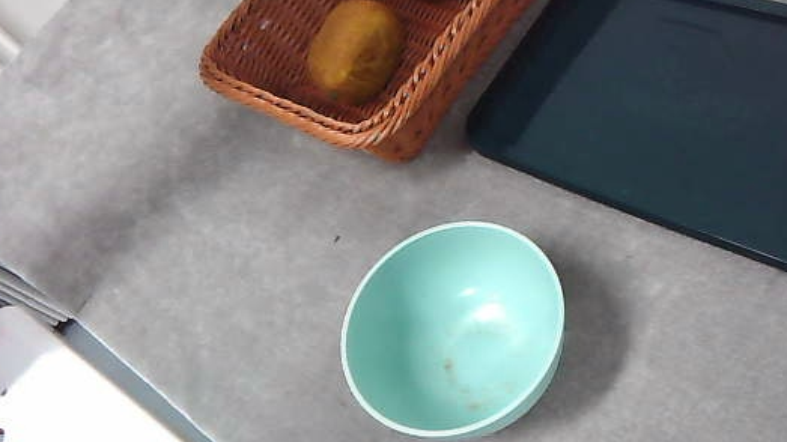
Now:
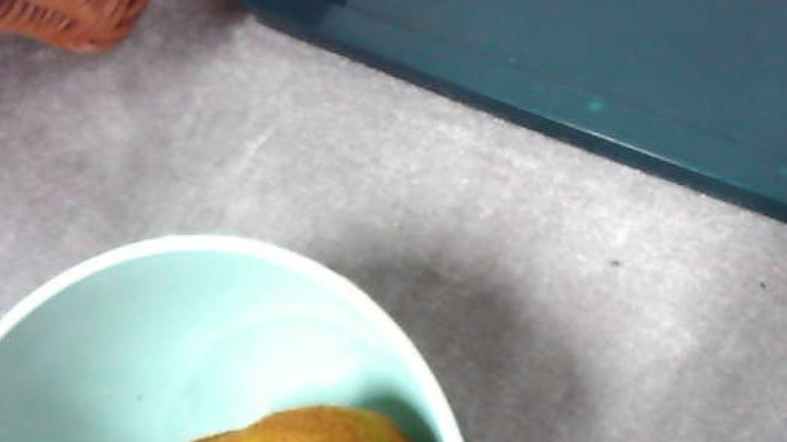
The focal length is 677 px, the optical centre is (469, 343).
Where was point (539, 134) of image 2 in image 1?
[601, 203]
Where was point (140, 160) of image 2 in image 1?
[419, 209]
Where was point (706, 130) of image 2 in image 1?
[671, 203]
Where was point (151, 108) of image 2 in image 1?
[425, 188]
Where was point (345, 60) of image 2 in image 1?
[517, 171]
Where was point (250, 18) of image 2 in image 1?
[474, 152]
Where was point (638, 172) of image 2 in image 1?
[642, 219]
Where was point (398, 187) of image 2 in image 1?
[536, 223]
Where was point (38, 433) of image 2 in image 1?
[391, 297]
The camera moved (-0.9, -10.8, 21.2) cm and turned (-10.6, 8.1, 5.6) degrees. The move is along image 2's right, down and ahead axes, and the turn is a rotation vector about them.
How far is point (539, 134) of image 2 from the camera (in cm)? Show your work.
Match in image 1: (601, 203)
Lens distortion: small
Without the rotation = (601, 203) rotated by (10.6, -8.1, -5.6) degrees = (487, 61)
Parallax in y = 61 - 134 = -73 px
Pixels from centre = 61 - 343 = -282 px
Depth = (focal length * move down - pixels from centre * move ahead) / parallax = (677 * (-10.8) - (-282) * 21.2) / (-73) = (-7311.6 - (-5978.4)) / (-73) = -1333.2 / (-73) = 18.3 cm
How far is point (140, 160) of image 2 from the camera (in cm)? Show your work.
Match in image 1: (419, 209)
Lens distortion: small
Without the rotation = (419, 209) rotated by (10.6, -8.1, -5.6) degrees = (295, 79)
Parallax in x = 295 - 140 = 155 px
Pixels from centre = 295 - 469 = -174 px
Depth = (focal length * move right - pixels from centre * move ahead) / parallax = (677 * (-0.9) - (-174) * 21.2) / 155 = (-609.3 - (-3688.8)) / 155 = 3079.5 / 155 = 19.9 cm
